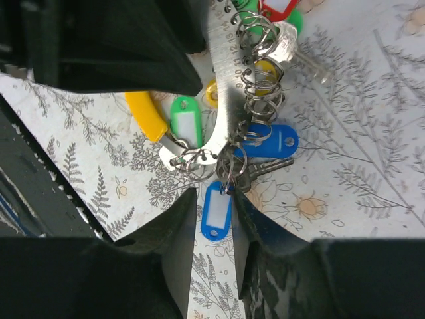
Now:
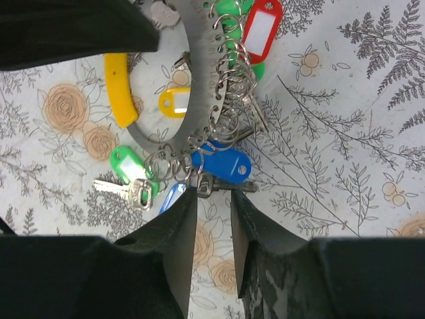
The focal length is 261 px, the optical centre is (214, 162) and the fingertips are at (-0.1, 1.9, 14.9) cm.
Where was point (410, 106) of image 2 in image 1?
out of view
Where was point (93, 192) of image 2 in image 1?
[141, 135]
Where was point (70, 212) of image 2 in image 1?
[114, 152]
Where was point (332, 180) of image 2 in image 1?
[408, 159]
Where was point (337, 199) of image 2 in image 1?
[408, 180]
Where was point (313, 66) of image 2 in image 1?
[422, 23]
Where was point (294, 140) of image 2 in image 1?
[376, 109]
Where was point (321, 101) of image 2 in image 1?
[419, 67]
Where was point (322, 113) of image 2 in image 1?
[416, 82]
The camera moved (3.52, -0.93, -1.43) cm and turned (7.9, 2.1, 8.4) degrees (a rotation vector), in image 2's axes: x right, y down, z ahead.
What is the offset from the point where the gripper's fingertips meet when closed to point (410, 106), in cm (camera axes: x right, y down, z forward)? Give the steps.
Match in image 1: out of view, so can't triangulate
Estimated depth ≈ 17.4 cm
Right of the camera ≈ 13.3 cm
Down from the camera ≈ -3.8 cm
From the fingertips = (right, down, depth) − fingertips = (13.3, -3.8, 17.4) − (-0.1, 1.9, 14.9) = (13.4, -5.7, 2.5) cm
Between the fingers? no
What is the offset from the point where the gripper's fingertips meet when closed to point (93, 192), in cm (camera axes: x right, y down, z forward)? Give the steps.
Match in image 1: (141, 135)
Lens distortion: small
Without the rotation = (141, 135) rotated by (-7.9, -2.1, -8.4) degrees = (130, 183)
Parallax in x = 130 − 93 = 37 px
Pixels from centre = 130 − 214 = -84 px
Depth = (focal length × move right − pixels from centre × move ahead) / parallax = (261 × 3.52 − (-84) × (-1.43)) / 37 = (918.72 − 120.12) / 37 = 798.6 / 37 = 21.6 cm
Right of the camera = (x − centre x) × depth / focal length = (93 − 214) × 21.6 / 261 = -10.0 cm
Down from the camera = (y − centre y) × depth / focal length = (192 − 162) × 21.6 / 261 = 2.5 cm
From the fingertips = (right, down, depth) − fingertips = (-10.0, 2.5, 21.6) − (-0.1, 1.9, 14.9) = (-9.9, 0.6, 6.7) cm
Between the fingers? no
